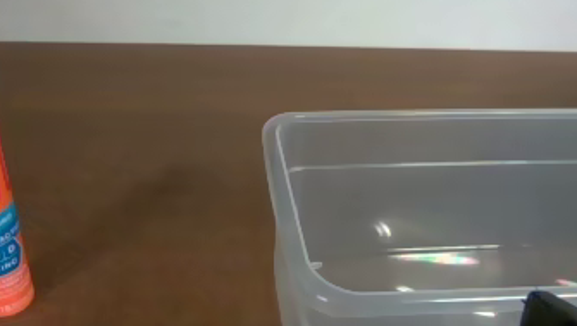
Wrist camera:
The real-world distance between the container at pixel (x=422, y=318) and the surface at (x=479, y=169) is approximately 145 mm.
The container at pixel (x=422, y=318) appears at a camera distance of 216 mm.
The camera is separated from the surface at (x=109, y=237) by 356 mm.
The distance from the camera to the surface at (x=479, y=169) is 336 mm.
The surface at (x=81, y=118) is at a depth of 470 mm.
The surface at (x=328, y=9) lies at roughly 610 mm from the camera.
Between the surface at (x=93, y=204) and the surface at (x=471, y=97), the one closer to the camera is the surface at (x=93, y=204).
